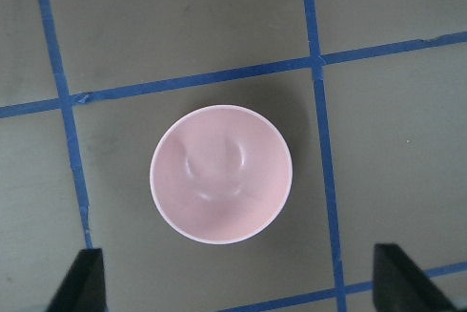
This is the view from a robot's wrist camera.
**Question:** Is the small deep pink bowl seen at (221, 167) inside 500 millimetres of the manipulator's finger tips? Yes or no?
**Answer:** Yes.

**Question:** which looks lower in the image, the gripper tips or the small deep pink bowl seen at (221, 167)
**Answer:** The gripper tips.

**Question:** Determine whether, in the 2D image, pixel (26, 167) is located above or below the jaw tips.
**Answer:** Above.

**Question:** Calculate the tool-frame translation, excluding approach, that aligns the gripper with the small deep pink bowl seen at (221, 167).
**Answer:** 2 millimetres right, 29 millimetres down.

